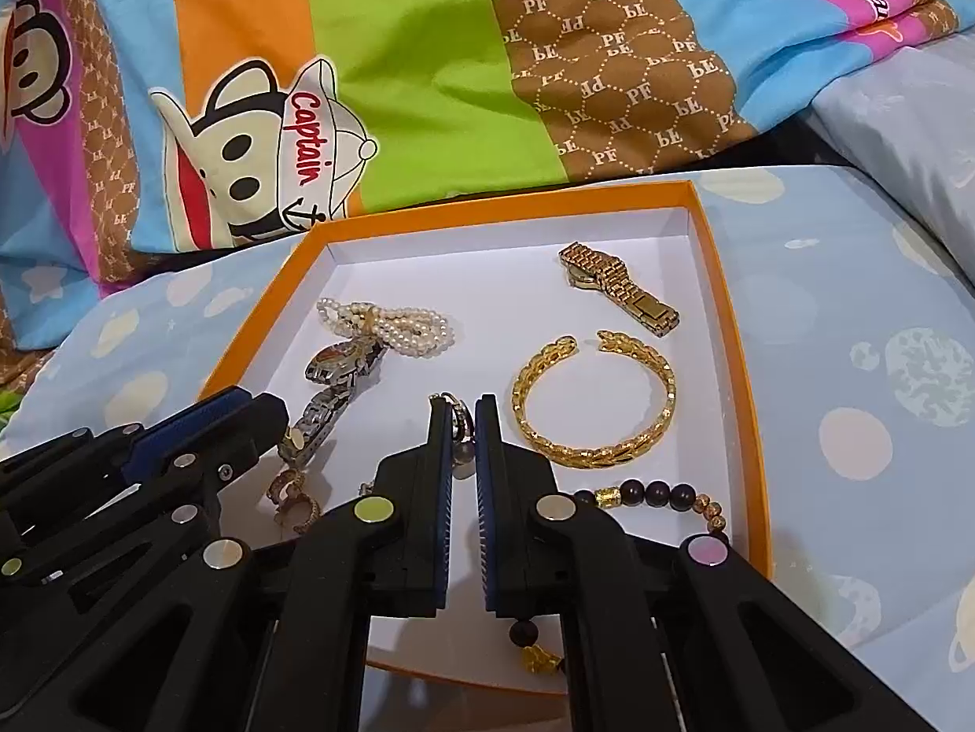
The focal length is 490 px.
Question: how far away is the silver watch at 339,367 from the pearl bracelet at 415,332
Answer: 0.038 meters.

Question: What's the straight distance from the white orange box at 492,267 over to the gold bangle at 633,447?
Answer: 0.124 meters.

